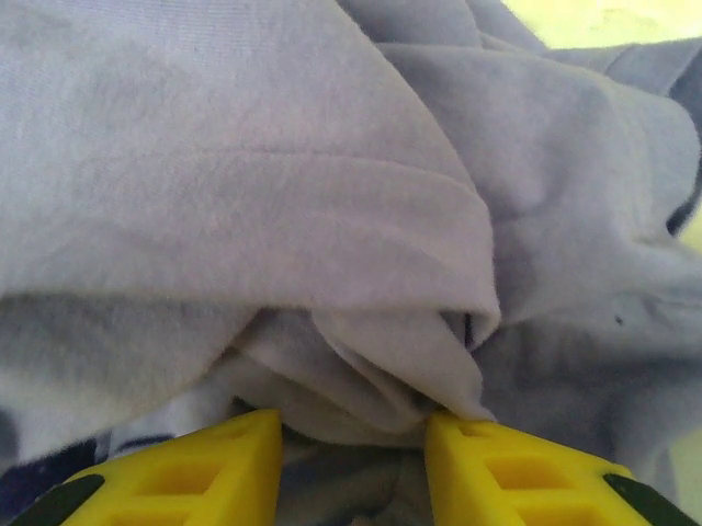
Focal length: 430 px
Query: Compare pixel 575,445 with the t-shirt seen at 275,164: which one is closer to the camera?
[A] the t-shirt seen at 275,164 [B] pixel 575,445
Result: [A]
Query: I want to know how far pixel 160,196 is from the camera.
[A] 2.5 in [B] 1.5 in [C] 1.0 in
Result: [A]
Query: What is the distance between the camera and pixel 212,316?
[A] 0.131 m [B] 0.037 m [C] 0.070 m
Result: [C]
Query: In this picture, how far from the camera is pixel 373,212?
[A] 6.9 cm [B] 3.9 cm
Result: [A]
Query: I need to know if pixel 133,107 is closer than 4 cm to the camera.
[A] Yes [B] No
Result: [B]
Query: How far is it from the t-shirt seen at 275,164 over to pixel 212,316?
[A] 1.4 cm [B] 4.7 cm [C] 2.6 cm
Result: [C]
